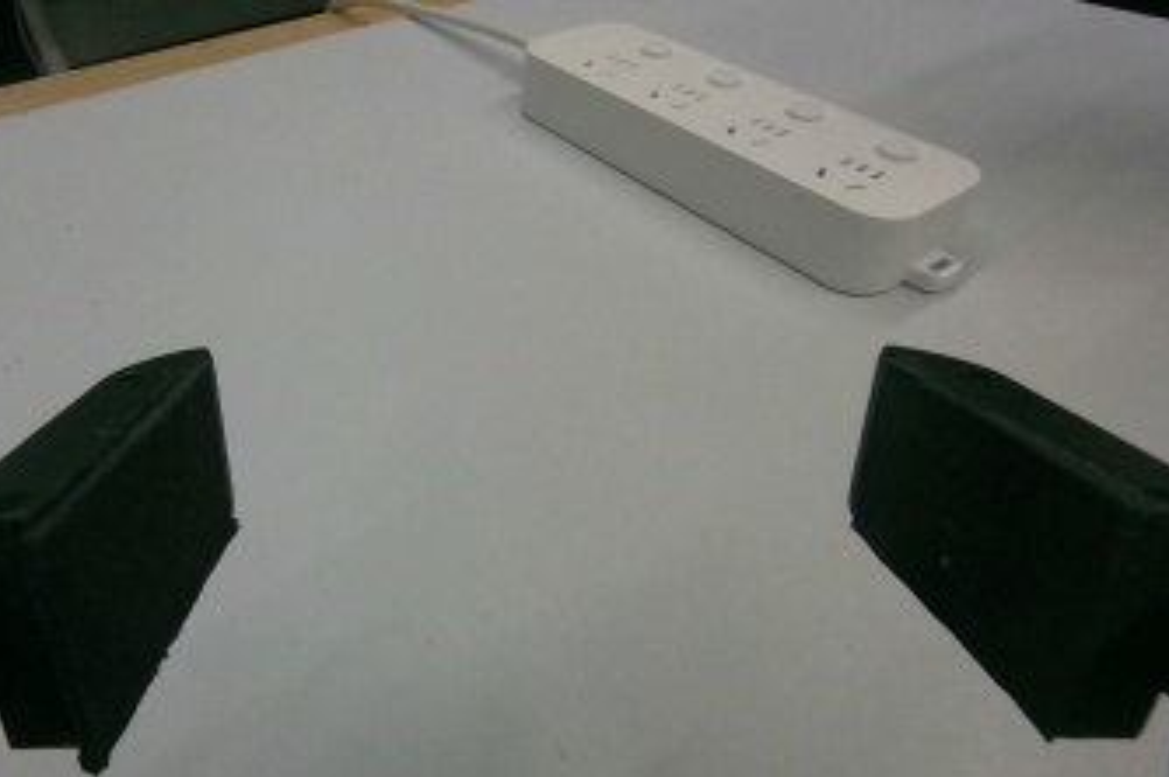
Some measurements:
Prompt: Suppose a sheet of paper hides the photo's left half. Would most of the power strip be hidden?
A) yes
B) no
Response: B) no

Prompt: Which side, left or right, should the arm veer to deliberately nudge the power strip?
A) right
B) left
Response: A) right

